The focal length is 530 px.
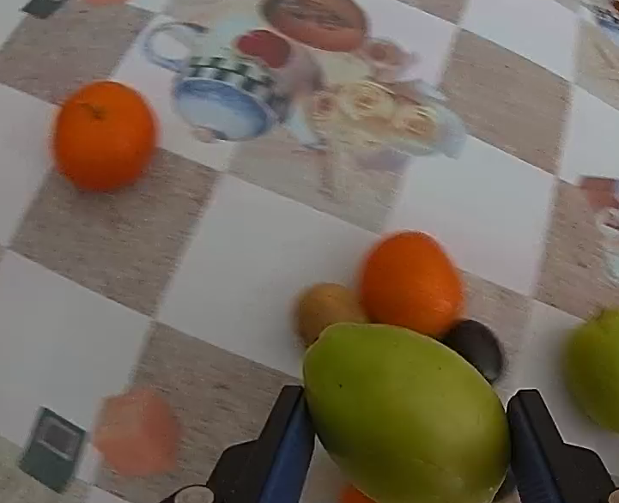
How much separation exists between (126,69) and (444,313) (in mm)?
162

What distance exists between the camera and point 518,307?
19.5cm

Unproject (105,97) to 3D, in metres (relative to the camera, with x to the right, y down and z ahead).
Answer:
(-0.072, -0.052, 0.167)

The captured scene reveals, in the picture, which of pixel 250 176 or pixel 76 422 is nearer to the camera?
pixel 76 422

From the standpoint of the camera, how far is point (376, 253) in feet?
0.551

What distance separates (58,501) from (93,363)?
0.049 meters

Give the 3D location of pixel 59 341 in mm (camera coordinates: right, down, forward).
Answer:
(-88, 30, 168)

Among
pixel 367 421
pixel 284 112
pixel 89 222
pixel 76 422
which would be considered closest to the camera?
pixel 367 421

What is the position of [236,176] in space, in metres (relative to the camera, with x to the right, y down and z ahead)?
(-0.028, -0.028, 0.198)

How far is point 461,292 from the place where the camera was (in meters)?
0.167

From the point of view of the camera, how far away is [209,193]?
0.638 feet

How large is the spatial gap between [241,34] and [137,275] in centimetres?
11.5

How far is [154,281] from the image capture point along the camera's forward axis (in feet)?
0.592

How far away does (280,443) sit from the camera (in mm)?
94

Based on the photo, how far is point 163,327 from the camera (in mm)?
175

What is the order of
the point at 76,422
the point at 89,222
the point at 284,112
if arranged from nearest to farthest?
the point at 76,422 → the point at 89,222 → the point at 284,112

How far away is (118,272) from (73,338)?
0.028 m

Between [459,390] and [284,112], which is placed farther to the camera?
[284,112]

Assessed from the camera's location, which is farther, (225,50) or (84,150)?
(225,50)

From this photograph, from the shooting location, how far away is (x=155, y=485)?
0.156 meters

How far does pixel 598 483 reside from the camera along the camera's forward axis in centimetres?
7.4

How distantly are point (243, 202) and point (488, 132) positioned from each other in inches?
4.39

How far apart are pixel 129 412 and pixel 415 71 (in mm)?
183
